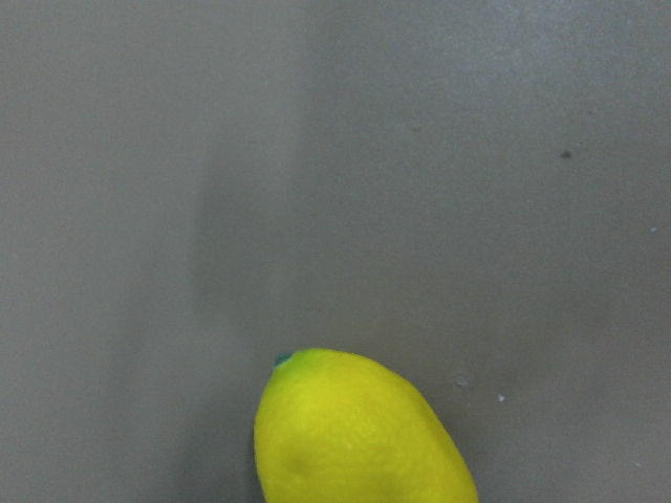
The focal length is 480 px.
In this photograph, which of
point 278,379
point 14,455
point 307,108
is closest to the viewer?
point 278,379

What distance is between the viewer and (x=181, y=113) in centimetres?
19.8

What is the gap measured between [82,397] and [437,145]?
0.620ft

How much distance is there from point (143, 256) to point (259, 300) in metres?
0.054

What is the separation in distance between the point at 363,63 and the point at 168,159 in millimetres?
88

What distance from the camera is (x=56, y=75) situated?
0.204 metres

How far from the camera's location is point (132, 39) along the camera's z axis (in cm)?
19.8

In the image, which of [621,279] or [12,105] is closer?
[621,279]

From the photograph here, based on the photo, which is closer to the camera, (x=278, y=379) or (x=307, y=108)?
(x=278, y=379)

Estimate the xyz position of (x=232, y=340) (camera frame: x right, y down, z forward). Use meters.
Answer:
(-0.044, 0.038, 0.204)

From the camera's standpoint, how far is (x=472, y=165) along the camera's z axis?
0.184 metres

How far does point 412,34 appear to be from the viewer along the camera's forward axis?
18.3 centimetres

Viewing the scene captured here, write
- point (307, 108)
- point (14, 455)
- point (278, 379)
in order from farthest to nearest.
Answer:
point (14, 455)
point (307, 108)
point (278, 379)

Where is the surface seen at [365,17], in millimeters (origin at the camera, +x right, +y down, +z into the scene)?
(11, -89, 185)

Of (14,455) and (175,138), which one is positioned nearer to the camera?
(175,138)

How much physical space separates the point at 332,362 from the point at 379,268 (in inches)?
1.82

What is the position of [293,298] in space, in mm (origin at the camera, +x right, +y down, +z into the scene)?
(-18, 20, 199)

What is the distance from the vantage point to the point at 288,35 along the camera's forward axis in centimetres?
18.9

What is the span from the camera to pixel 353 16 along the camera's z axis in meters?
0.185

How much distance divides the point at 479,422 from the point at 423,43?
149 mm

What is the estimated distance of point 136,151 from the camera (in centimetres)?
20.2

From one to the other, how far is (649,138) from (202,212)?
172 mm

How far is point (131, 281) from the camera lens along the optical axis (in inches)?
8.20
